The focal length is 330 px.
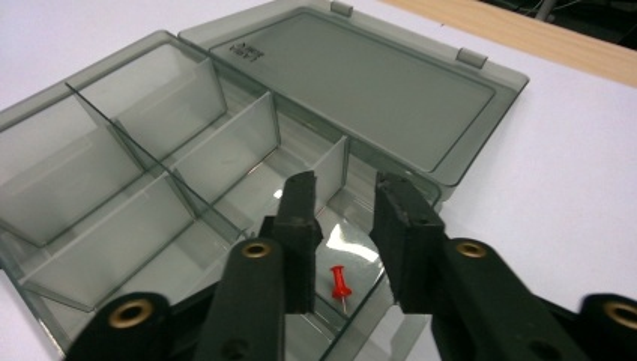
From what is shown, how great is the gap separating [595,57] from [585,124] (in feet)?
0.40

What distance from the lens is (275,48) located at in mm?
251

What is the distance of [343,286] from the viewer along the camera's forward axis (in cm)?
14.7

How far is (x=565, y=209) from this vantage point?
17.3cm

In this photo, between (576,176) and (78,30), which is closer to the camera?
(576,176)

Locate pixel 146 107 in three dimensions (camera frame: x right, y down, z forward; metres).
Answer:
(-0.091, -0.038, 0.172)

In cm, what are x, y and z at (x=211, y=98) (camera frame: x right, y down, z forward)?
(-6.6, -5.0, 20.1)

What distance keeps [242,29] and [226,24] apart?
0.01m

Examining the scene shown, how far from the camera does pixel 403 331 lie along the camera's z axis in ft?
0.46

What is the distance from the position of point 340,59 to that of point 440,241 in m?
0.20

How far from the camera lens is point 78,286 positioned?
0.439ft

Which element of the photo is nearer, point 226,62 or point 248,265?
point 248,265

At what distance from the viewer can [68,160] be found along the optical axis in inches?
5.98

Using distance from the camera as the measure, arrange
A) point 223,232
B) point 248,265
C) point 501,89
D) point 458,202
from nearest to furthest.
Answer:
point 248,265 → point 223,232 → point 458,202 → point 501,89

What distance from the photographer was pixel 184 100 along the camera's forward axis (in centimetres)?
18.7

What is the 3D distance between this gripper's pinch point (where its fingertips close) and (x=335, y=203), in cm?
6.3

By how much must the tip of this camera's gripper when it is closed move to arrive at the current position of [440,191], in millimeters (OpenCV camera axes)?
(40, -2, 16)

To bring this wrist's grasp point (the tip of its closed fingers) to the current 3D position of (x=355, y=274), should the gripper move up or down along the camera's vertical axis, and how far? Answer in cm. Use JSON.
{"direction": "down", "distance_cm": 3.8}

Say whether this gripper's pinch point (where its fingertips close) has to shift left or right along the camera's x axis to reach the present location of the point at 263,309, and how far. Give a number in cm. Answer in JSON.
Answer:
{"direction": "left", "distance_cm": 1.8}

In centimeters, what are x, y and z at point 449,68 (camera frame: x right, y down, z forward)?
(9.5, -8.1, 23.5)

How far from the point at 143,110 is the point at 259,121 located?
0.06 m

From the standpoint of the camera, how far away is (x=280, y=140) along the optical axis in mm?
196

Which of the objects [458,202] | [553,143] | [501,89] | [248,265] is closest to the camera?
[248,265]

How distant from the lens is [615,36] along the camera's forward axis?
4.594 feet

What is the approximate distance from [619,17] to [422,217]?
6.702 feet

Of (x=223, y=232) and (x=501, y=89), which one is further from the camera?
(x=501, y=89)

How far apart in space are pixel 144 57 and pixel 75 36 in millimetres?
135
